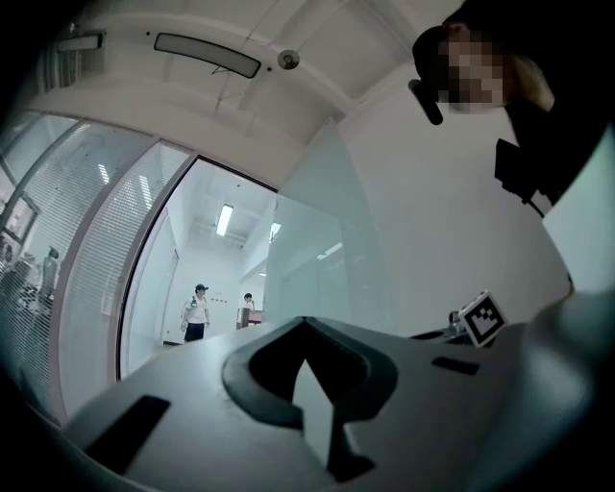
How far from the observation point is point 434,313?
423mm

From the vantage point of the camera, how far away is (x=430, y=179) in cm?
55.8

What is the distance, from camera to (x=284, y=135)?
205.4 centimetres

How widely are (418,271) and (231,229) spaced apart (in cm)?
446.1

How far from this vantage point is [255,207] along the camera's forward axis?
3428 millimetres

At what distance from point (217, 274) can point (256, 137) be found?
366.3 centimetres

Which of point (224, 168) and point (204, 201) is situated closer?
point (224, 168)

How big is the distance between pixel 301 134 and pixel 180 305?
4.67 metres

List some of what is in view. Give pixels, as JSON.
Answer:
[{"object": "door", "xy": [317, 240]}]

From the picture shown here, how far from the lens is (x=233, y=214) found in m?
3.55

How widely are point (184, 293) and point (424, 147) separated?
487.8 cm

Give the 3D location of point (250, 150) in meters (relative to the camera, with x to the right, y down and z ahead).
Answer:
(-0.642, -1.092, 1.415)

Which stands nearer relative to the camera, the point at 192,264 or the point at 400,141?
the point at 400,141

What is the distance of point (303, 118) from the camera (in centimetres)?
185.8

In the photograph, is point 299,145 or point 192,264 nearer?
point 299,145

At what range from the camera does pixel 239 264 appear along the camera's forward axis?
4.31 meters

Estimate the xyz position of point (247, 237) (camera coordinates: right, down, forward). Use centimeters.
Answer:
(-187.5, -26.2, 438.9)

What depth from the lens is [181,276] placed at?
3.09 m
